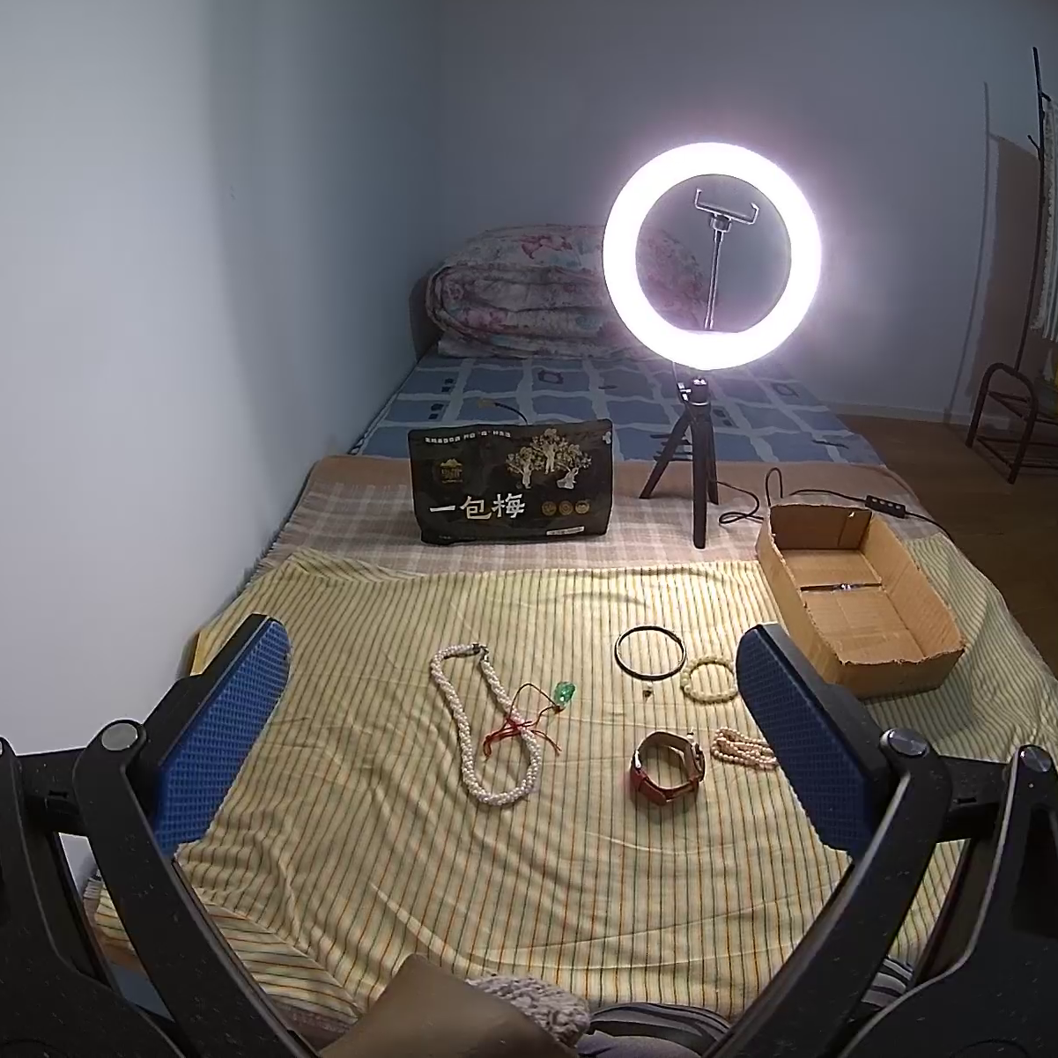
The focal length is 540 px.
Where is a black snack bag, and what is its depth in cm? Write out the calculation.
Location: (509, 482)
Endpoints: (412, 487), (613, 477)
Span in the image = sqrt((613 - 412)^2 + (487 - 477)^2) = 201 px
True span ≈ 23.9 cm
Distance from the camera = focal length * true span / span in the image = 540 * 23.9 / 201 = 64.2 cm
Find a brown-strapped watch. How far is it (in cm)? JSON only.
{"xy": [669, 766], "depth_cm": 37.9}
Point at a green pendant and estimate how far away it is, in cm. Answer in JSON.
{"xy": [564, 692], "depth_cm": 45.6}
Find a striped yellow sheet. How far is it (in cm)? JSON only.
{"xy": [418, 883], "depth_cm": 29.5}
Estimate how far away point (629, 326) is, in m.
0.573
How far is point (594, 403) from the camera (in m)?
1.111
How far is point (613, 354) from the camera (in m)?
1.382
